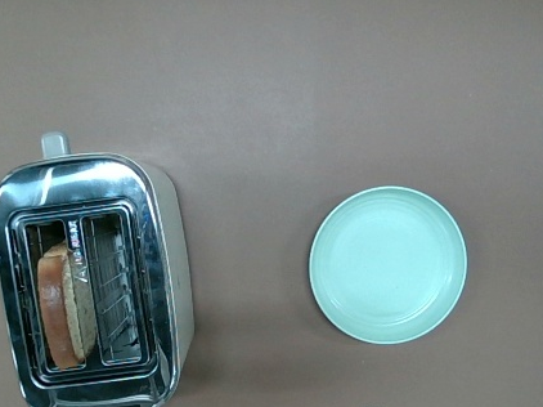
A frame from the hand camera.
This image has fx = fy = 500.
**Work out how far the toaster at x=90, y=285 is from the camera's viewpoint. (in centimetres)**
45.1 centimetres.

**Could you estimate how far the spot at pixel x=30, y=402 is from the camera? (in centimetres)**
44.2 centimetres.

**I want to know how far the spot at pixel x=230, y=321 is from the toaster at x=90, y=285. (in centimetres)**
22.8 centimetres.

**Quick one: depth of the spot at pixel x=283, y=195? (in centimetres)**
63.5 centimetres.

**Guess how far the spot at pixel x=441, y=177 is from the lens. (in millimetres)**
648 millimetres.

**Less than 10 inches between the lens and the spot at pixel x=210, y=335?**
No.

